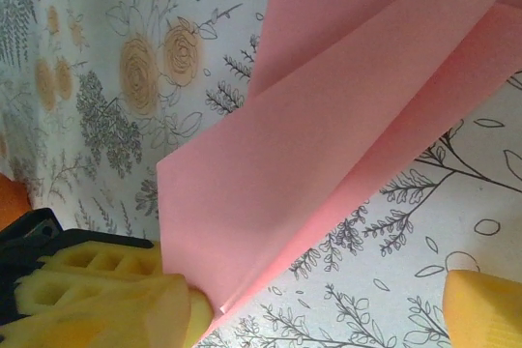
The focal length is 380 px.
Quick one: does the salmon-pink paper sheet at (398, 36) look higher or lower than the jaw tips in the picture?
Higher.
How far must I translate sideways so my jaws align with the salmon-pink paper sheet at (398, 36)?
0.019 metres right.
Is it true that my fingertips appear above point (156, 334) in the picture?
Yes.
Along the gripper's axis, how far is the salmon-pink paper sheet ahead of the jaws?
0.021 metres.
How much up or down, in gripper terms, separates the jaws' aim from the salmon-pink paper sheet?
0.058 metres up.
